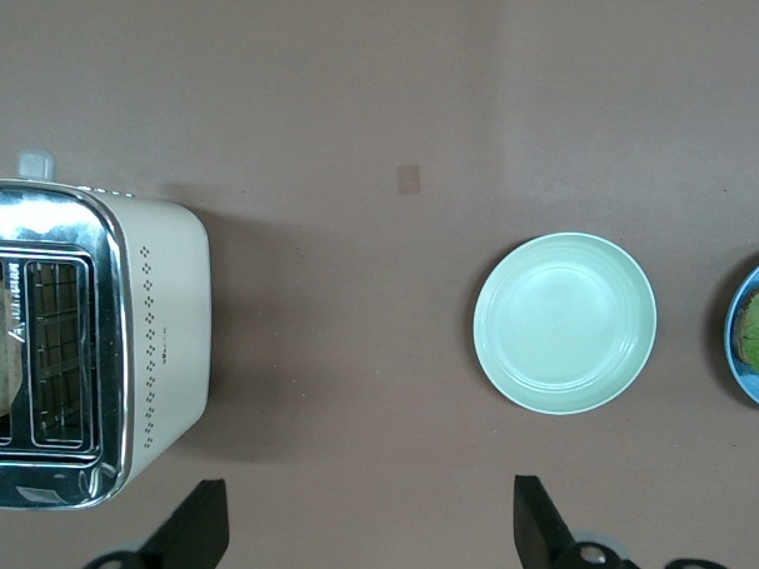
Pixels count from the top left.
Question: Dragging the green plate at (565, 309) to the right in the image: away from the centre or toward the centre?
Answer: Away from the centre.

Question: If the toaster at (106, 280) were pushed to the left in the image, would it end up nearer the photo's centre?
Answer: No.

